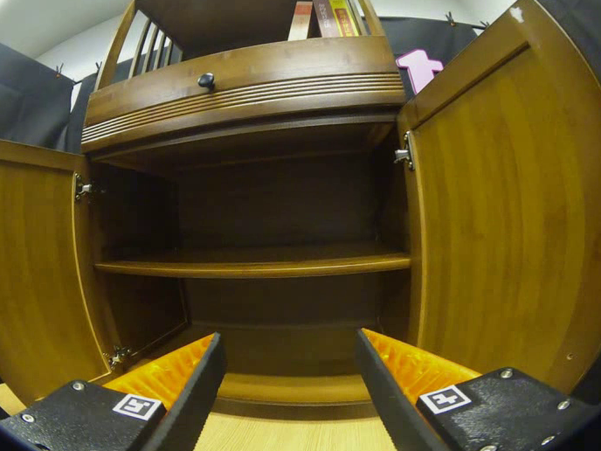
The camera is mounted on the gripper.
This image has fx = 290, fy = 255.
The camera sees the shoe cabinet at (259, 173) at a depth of 762 mm.
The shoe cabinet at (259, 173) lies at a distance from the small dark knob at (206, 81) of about 418 mm.
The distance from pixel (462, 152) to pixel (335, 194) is 519 mm.
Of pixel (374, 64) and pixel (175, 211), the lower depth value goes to pixel (374, 64).
